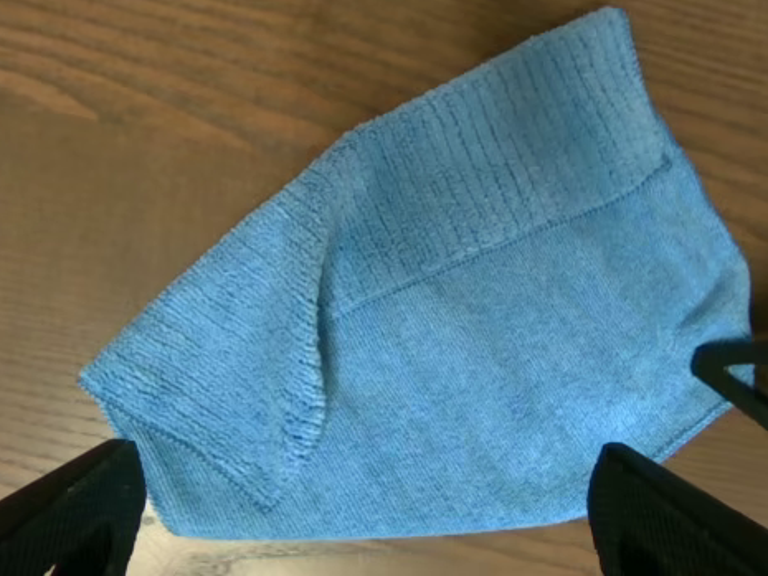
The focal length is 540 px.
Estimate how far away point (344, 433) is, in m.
0.257
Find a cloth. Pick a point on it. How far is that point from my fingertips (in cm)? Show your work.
Where the fingertips would meet: pixel (357, 469), depth ≈ 9.5 cm
Cloth: pixel (375, 383), depth ≈ 25.9 cm
Ahead = object depth − fingertip depth = 25.9 − 9.5 = 16.4 cm
Right of the fingertips ≈ 0.7 cm
Down from the fingertips ≈ 1.7 cm
Straight-line distance = √(ahead² + right² + down²) = √(16.4² + 0.7² + 1.7²) = 16.5 cm
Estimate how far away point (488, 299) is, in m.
0.263
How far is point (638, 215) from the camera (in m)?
0.268
